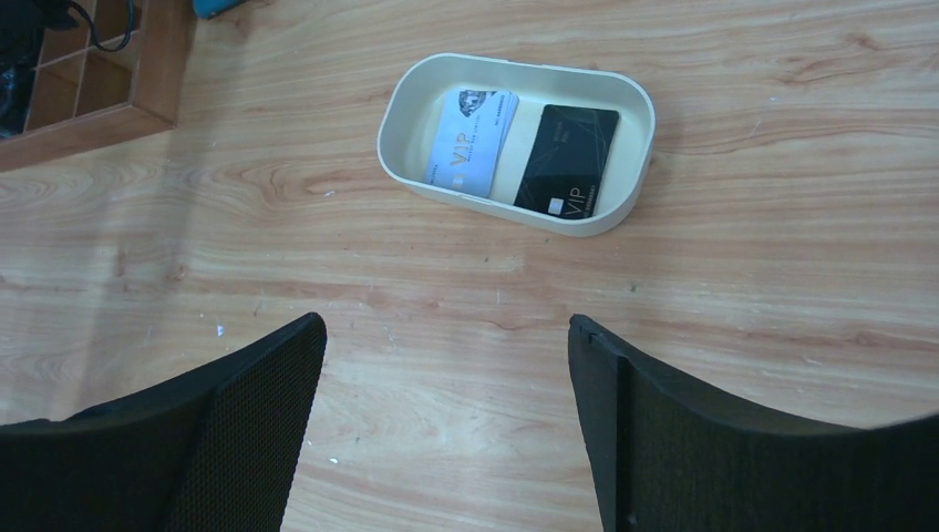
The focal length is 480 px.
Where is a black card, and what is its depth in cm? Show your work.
Pixel: (558, 188)
Edges: (533, 149), (604, 169)
Apparent size = √((604 - 533)² + (169 - 149)²) = 74 px
Physical size ≈ 5.3 cm
Distance = focal length · physical size / apparent size = 480 · 5.3 / 74 = 34.4 cm
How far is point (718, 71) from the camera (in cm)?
31.8
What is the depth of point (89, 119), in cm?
49.1
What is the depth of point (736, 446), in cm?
5.7
